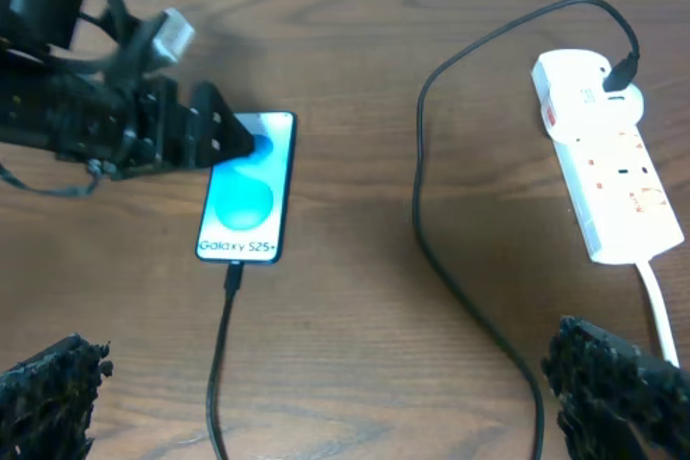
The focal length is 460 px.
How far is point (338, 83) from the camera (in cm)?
48.3
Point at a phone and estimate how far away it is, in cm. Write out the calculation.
Location: (246, 206)
Endpoints: (209, 181), (288, 191)
Size in pixels = √((288 - 209)² + (191 - 181)²) = 80 px
True size ≈ 7.8 cm
Depth = focal length · true size / size in pixels = 460 · 7.8 / 80 = 44.9 cm
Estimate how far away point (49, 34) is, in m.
0.27
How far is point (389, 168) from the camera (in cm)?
42.7
